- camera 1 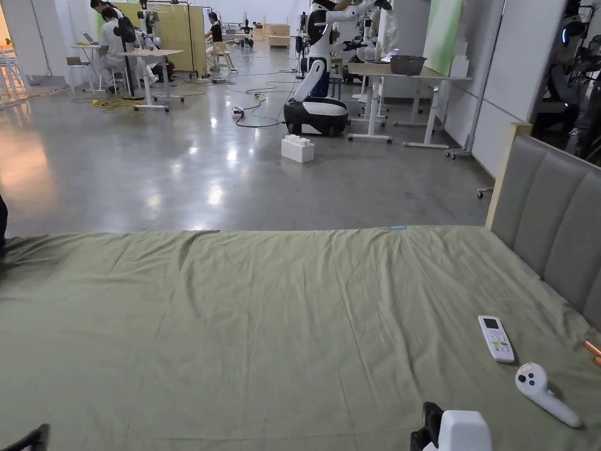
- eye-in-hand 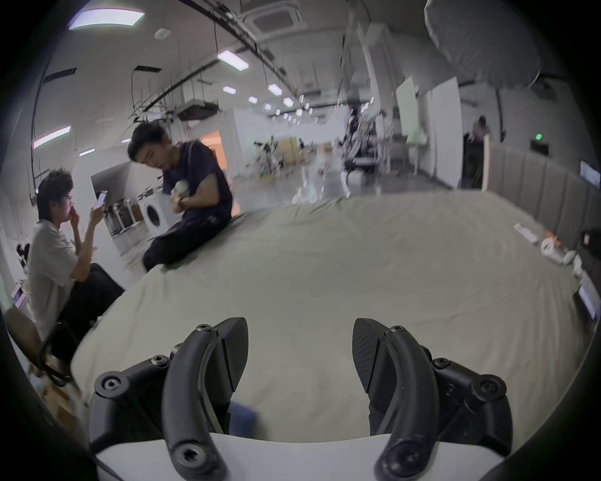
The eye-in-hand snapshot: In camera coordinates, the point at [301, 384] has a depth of 0.221 metres.
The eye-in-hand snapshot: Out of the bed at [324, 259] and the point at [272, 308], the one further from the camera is the bed at [324, 259].
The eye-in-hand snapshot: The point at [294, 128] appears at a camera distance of 5.978 metres.
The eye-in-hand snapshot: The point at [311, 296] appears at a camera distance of 0.393 metres.
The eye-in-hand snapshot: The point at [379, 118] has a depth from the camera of 4.224 metres.
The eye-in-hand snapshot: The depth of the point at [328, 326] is 0.314 metres.
